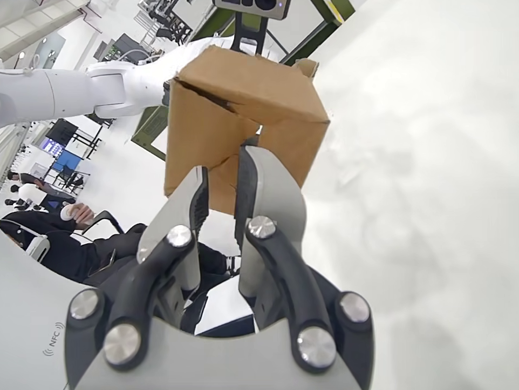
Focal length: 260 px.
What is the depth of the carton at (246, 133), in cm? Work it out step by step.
Real span ≈ 8.1 cm
Edges: (168, 122), (320, 144)
Span in pixels = √((320 − 168)² + (144 − 122)²) = 154 px
Distance from the camera = focal length × real span / span in pixels = 260 × 8.1 / 154 = 13.7 cm
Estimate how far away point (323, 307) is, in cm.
6.6
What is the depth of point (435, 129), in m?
0.30
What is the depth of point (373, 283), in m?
0.28
